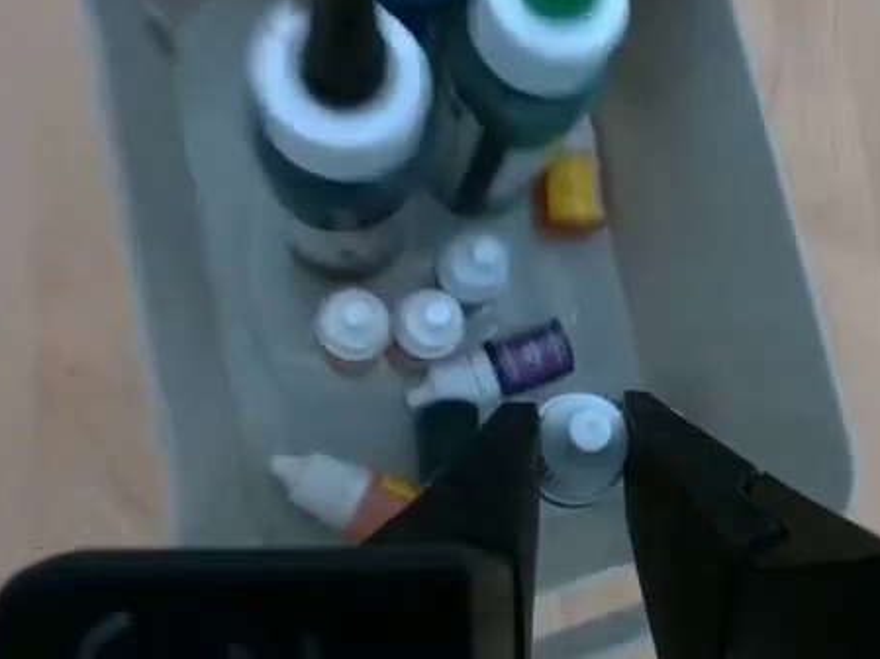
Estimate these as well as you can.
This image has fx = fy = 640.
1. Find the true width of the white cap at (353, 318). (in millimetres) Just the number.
20
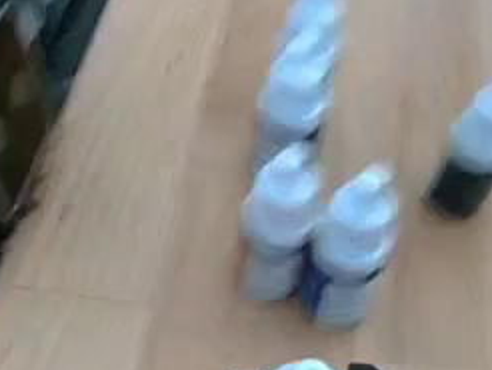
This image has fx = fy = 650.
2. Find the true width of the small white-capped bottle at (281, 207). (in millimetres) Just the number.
16
